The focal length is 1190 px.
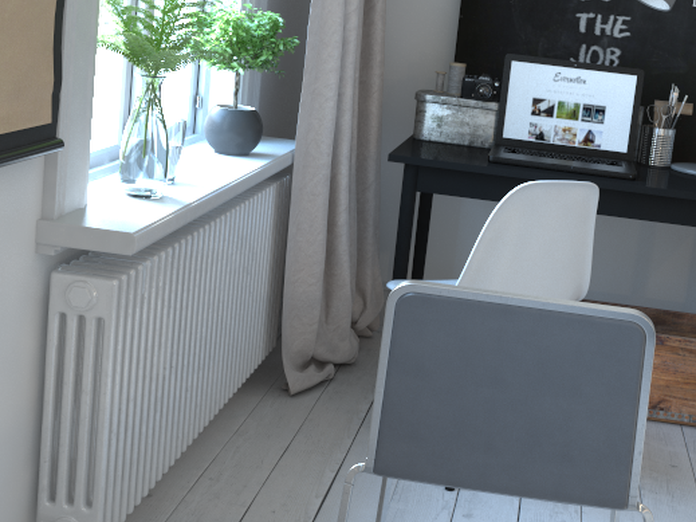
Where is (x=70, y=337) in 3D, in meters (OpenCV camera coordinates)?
(-0.52, 0.14, 2.31)

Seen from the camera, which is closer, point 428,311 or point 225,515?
point 428,311

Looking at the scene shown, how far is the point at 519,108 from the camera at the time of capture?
12.3 feet

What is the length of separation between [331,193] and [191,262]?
0.95m

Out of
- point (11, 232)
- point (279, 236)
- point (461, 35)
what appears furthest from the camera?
point (461, 35)

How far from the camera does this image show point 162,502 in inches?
113

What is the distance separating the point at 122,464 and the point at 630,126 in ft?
6.55

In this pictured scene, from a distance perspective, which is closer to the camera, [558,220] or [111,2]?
[111,2]

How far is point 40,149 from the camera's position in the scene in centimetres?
210

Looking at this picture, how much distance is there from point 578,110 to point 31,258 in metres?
2.03

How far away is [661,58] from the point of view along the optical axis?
3.95 metres

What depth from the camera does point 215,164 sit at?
303 cm

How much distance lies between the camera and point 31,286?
7.41 ft

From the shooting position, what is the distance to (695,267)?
4.14m

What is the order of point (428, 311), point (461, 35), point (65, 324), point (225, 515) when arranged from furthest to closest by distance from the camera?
1. point (461, 35)
2. point (225, 515)
3. point (65, 324)
4. point (428, 311)

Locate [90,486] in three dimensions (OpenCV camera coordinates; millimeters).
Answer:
(-497, 436, 2413)

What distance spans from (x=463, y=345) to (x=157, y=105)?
0.96 m

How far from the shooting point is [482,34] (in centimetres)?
405

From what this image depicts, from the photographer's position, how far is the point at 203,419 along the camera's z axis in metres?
3.01

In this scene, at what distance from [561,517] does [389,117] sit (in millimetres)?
1762

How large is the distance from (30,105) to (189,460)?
132cm

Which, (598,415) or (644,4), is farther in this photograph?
(644,4)

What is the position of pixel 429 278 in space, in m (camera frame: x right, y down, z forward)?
(0.30, 0.06, 4.33)
